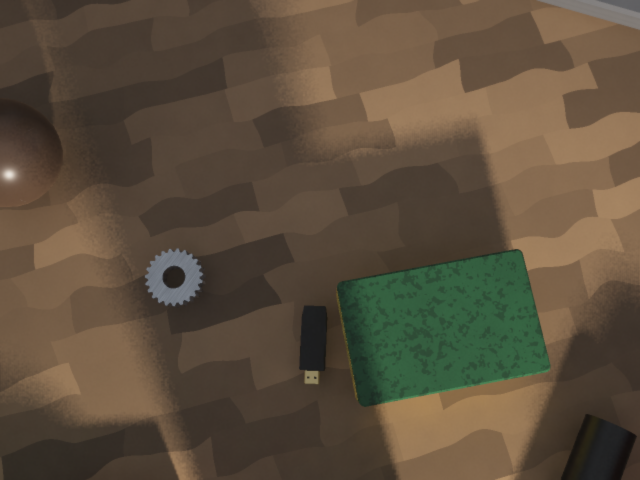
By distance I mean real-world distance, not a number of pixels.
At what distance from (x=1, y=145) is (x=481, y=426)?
28.1cm

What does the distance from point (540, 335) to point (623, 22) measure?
0.198 meters

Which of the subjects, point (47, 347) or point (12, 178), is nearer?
point (12, 178)

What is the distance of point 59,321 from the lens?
1.127 ft

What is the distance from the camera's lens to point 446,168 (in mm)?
358

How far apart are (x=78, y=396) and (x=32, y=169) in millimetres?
122

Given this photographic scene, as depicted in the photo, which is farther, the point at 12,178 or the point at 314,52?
the point at 314,52

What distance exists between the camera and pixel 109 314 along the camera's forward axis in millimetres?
344

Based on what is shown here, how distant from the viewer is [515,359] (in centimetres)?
30.5

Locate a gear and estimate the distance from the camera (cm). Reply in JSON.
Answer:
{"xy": [165, 268], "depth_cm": 33.8}

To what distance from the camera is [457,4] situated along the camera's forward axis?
376 millimetres

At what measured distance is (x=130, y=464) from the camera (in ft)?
1.082

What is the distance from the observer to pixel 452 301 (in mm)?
310

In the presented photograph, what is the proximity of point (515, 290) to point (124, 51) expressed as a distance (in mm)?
259

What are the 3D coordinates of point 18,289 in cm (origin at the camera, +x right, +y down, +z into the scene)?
(-16.6, 2.7, 34.7)

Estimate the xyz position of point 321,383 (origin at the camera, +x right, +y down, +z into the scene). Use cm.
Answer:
(0.1, 7.7, 33.7)

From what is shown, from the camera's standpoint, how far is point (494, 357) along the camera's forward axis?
30.5 cm

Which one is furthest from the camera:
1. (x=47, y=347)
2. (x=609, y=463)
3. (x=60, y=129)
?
(x=60, y=129)
